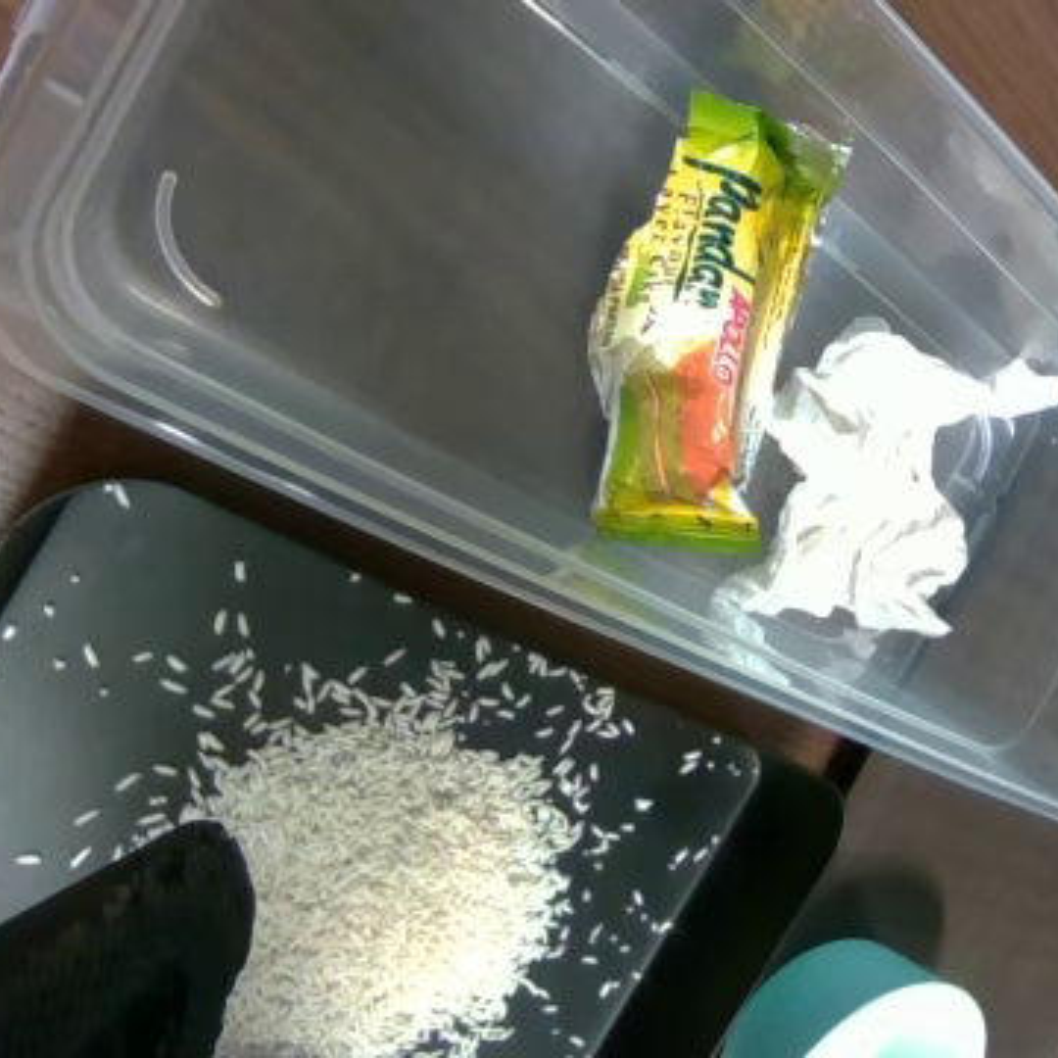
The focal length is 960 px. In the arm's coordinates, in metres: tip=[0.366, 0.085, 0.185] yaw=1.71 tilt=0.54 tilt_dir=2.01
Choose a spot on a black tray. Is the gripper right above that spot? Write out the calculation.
Black tray: at (110, 574)
Spot straight below the gripper: (323, 474)
Gap right in the picture: about -0.053 m
Gap up in the picture: about -0.022 m
Picture right, in the arm's axes = (cos(yaw), sin(yaw)) = (cos(1.71), sin(1.71)) = (-0.139, 0.990)
Picture up, in the arm's axes = (-sin(yaw), cos(yaw)) = (-0.990, -0.139)
Move = gap right * picture right + gap up * picture up = -0.053 * (-0.139, 0.990) + (-0.022) * (-0.990, -0.139) = (0.029, -0.049) m
Goal = tip + move = (0.366, 0.085) + (0.029, -0.049) = (0.395, 0.036) m
Distance to move = sqrt(0.029^2 + (-0.049)^2) = 0.057 m
Lined up (within 0.02 m)? 0.057 >= 0.02, so no
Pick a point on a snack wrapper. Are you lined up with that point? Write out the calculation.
Snack wrapper: at (697, 307)
Spot straight below the gripper: (323, 474)
Gap right in the picture: about 0.092 m
Gap up in the picture: about 0.042 m
Picture right, in the arm's axes = (cos(yaw), sin(yaw)) = (cos(1.71), sin(1.71)) = (-0.139, 0.990)
Picture up, in the arm's axes = (-sin(yaw), cos(yaw)) = (-0.990, -0.139)
Move = gap right * picture right + gap up * picture up = 0.092 * (-0.139, 0.990) + 0.042 * (-0.990, -0.139) = (-0.054, 0.085) m
Goal = tip + move = (0.366, 0.085) + (-0.054, 0.085) = (0.312, 0.170) m
Distance to move = sqrt((-0.054)^2 + 0.085^2) = 0.101 m
Lined up (within 0.02 m)? 0.101 >= 0.02, so no
